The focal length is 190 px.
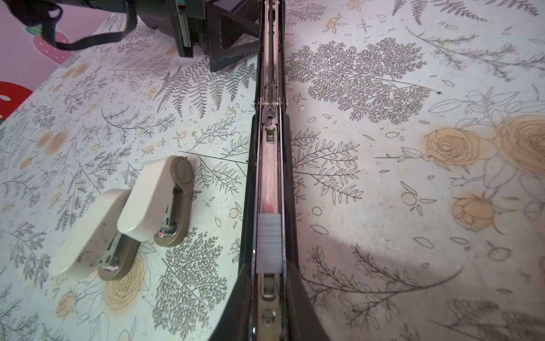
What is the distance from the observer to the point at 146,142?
8.53 inches

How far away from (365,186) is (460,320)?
2.80 inches

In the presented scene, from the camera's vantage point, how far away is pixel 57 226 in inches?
7.95

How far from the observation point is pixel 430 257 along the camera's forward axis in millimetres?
102

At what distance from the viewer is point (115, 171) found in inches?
8.34

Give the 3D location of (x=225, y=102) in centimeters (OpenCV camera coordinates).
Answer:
(-4.7, -6.3, 20.6)

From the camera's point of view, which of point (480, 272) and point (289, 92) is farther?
point (289, 92)

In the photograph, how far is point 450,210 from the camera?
0.11m

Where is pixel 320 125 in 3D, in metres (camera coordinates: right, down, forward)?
(0.042, -0.031, 0.158)

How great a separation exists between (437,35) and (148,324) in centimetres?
30.7

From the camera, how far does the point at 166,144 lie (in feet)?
0.67

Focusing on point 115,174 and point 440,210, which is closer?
point 440,210

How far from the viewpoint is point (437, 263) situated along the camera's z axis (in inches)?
3.94

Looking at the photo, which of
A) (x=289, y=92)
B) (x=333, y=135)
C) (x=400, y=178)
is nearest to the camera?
(x=400, y=178)

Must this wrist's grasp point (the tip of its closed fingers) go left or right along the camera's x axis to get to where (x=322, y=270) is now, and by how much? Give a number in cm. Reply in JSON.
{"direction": "right", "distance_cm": 3.3}

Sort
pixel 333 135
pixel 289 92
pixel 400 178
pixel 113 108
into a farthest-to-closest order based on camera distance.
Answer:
pixel 113 108
pixel 289 92
pixel 333 135
pixel 400 178

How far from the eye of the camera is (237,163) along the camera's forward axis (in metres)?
0.17

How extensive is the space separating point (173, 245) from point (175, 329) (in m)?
0.05

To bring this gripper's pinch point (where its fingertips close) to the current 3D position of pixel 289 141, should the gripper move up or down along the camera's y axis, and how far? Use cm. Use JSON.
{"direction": "up", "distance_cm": 6.7}

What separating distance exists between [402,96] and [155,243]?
217mm

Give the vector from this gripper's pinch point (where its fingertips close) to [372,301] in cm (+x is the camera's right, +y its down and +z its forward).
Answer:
(5.6, 1.7, 0.7)

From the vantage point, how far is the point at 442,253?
0.10 metres

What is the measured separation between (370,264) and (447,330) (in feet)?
0.12

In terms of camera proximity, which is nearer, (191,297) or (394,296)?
(394,296)

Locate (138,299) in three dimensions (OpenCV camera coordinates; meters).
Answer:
(-0.096, 0.092, 0.140)

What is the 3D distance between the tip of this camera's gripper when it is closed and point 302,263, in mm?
33

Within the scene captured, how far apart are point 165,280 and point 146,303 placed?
0.062ft
